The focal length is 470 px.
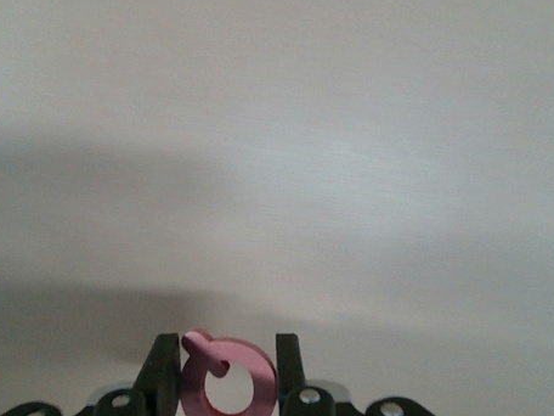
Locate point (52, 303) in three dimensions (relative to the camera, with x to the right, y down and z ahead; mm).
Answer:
(-97, 41, 200)

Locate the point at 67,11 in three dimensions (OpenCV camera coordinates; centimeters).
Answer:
(-8.9, -8.3, 19.1)

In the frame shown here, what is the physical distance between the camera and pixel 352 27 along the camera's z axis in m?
0.213

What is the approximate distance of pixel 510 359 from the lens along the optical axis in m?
0.243

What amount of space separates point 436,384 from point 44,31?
243 millimetres

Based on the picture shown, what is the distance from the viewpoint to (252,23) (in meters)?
0.205

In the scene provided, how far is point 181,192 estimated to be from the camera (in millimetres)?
206

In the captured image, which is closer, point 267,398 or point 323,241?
point 267,398

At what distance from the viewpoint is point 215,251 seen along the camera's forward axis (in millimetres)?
211

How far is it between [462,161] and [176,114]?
0.137 m

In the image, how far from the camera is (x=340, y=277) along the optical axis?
0.731 ft

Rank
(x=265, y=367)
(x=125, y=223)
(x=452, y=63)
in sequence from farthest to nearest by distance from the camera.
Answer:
(x=452, y=63) → (x=125, y=223) → (x=265, y=367)

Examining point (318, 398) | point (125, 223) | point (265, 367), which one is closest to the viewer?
point (318, 398)

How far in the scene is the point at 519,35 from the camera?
229 millimetres

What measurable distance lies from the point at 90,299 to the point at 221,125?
9.5 centimetres

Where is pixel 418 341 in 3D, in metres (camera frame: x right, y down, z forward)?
(0.068, 0.064, 0.233)

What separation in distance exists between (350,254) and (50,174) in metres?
0.138

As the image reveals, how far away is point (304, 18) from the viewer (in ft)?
0.686

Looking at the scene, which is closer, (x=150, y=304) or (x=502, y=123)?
(x=150, y=304)

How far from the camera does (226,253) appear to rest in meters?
0.212

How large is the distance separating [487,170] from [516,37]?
6.7 centimetres

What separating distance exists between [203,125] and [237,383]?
118 millimetres

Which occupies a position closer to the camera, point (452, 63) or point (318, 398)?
point (318, 398)
